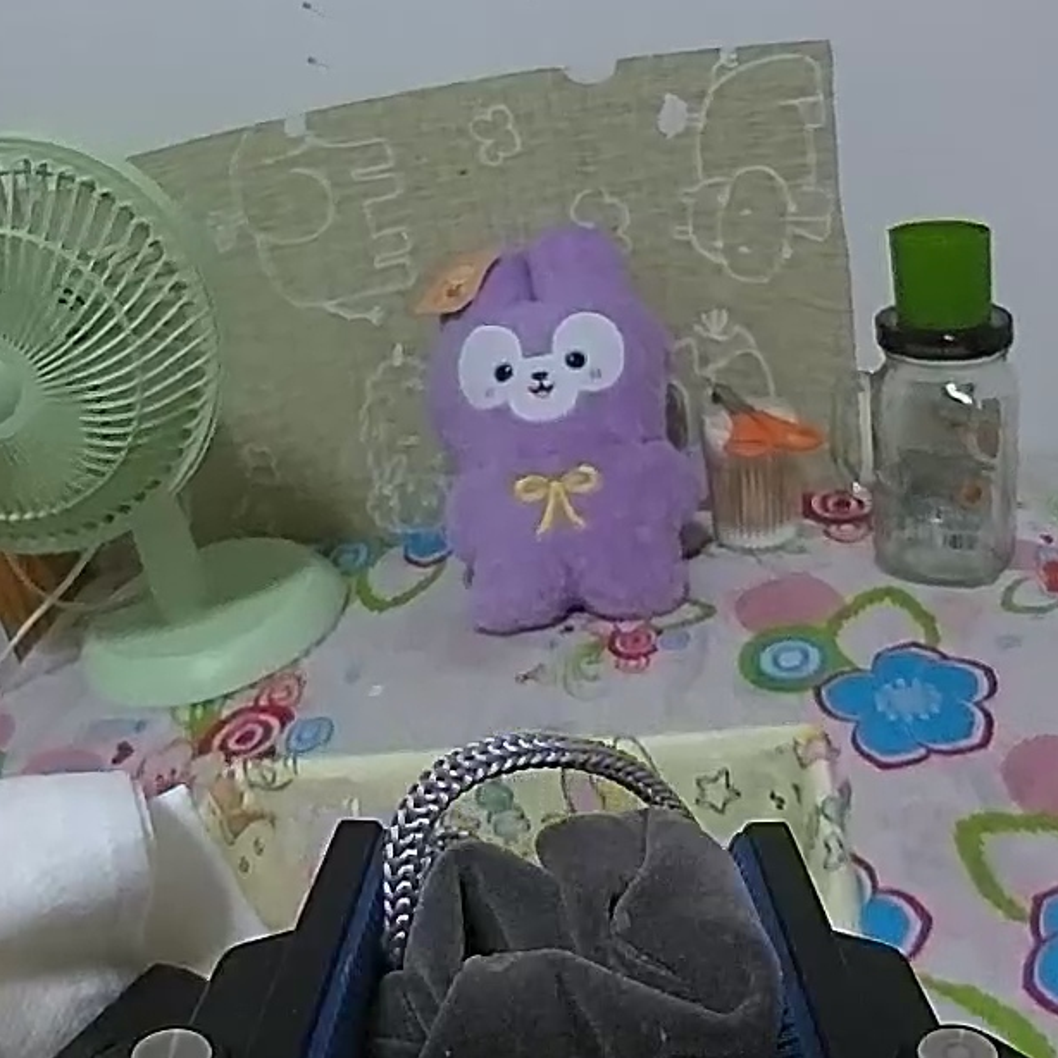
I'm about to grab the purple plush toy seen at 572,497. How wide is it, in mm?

121

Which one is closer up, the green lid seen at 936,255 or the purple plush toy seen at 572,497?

green lid

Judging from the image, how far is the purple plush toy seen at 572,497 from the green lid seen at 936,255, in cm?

22

